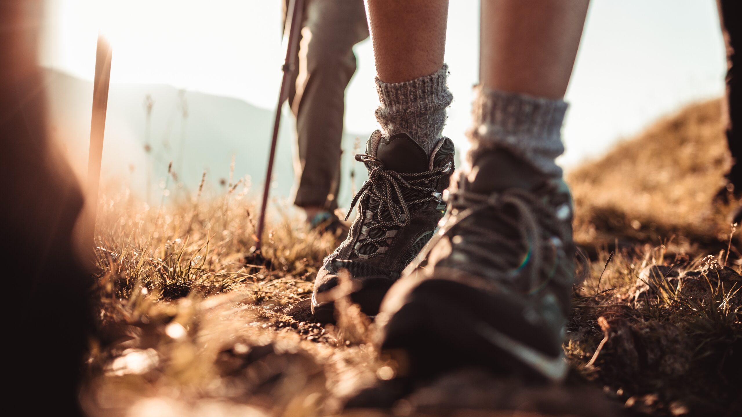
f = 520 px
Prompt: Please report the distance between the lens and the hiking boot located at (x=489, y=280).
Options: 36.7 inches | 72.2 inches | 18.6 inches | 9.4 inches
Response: 18.6 inches

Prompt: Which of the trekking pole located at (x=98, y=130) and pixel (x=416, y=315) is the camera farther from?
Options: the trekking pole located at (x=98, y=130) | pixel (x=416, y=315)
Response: the trekking pole located at (x=98, y=130)

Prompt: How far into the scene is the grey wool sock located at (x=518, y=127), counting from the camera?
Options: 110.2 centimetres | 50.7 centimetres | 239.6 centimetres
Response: 50.7 centimetres

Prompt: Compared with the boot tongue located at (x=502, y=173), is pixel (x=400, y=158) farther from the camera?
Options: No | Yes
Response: Yes

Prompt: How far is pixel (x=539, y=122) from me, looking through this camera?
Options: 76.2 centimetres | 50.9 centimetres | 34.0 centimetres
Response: 50.9 centimetres

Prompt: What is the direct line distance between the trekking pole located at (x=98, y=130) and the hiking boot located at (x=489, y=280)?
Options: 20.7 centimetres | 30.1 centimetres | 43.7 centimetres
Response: 43.7 centimetres

